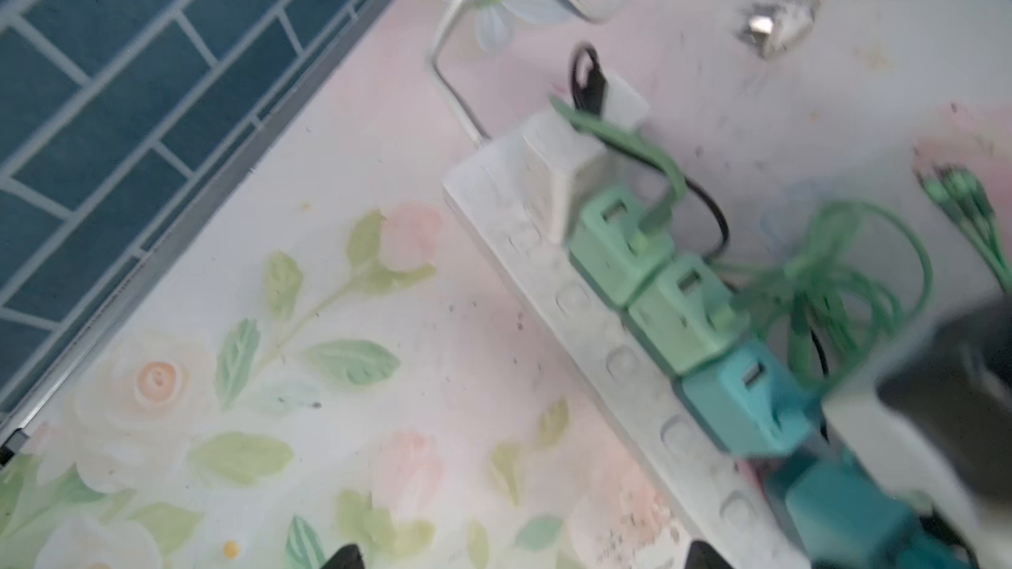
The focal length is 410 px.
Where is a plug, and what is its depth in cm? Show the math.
Position in the image: (685, 322)
Edge pixels: (647, 350), (724, 284)
Apparent size = sqrt((724 - 647)**2 + (350 - 284)**2) = 101 px
Physical size ~ 4.7 cm
Distance from the camera = focal length * physical size / apparent size = 410 * 4.7 / 101 = 19.1 cm
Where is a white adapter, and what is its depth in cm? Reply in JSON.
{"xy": [570, 163], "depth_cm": 18.3}
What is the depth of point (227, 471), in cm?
22.6
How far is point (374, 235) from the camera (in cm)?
26.4
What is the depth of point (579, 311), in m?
0.226
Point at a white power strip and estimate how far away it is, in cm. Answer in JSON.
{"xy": [714, 496], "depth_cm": 20.1}
